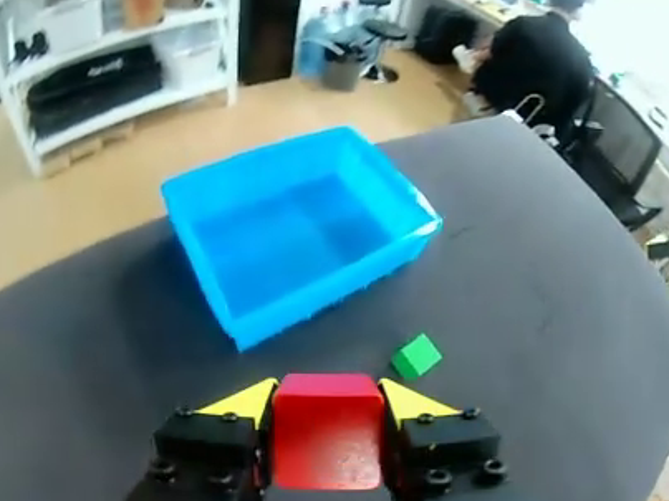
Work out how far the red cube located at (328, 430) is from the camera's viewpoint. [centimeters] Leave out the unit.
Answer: 9.1
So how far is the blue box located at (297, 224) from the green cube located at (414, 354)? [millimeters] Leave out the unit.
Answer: 189
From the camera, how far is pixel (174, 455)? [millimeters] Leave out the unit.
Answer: 67
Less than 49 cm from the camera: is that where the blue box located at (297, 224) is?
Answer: yes
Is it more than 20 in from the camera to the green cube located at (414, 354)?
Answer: no
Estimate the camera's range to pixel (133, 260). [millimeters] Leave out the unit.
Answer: 328
